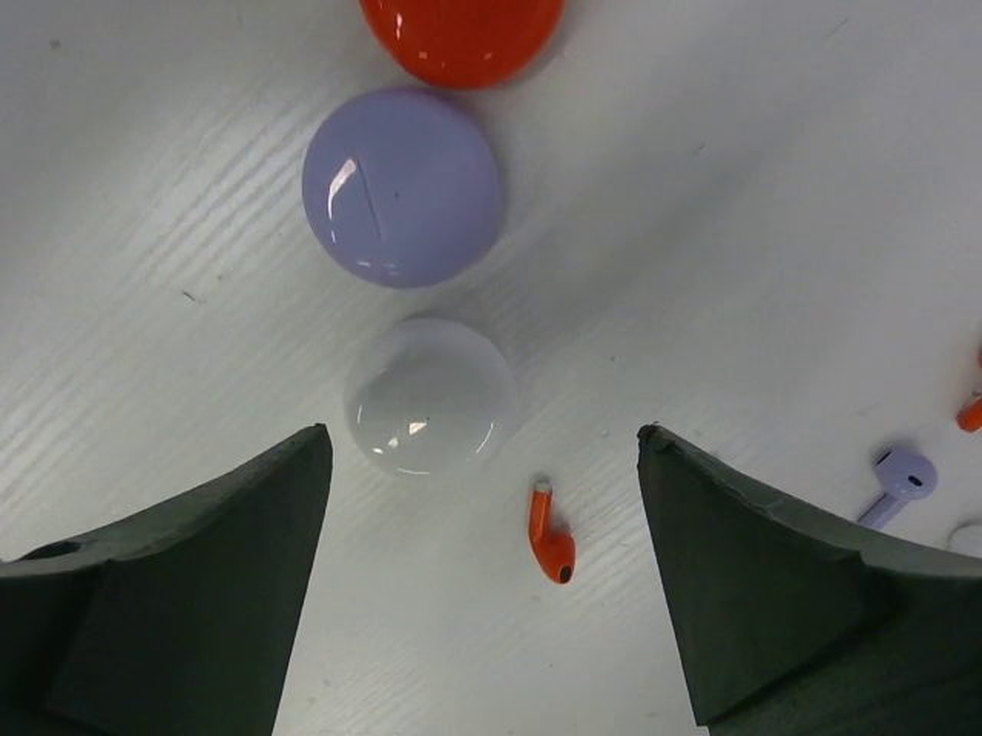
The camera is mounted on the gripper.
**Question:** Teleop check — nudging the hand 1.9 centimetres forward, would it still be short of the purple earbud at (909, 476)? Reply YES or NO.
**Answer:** NO

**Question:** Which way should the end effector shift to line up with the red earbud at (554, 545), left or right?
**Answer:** Right

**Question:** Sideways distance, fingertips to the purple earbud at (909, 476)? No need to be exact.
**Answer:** Right 13 centimetres

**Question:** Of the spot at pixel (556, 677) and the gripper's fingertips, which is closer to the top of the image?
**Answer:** The gripper's fingertips

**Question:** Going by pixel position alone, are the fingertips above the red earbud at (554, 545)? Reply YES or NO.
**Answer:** YES

